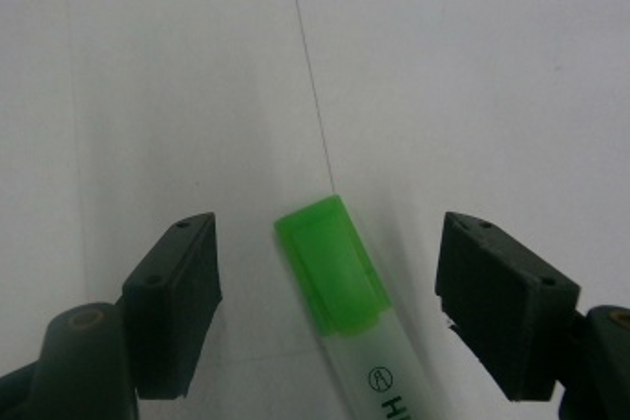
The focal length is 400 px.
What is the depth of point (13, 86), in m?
0.156
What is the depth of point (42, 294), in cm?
14.2
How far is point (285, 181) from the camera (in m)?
0.143
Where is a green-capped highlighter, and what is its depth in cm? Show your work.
Pixel: (395, 406)
Edges: (325, 346), (394, 314)
Apparent size = sqrt((394 - 325)^2 + (346 - 314)^2) = 76 px
True size ≈ 2.4 cm
Depth = focal length * true size / apparent size = 400 * 2.4 / 76 = 12.6 cm
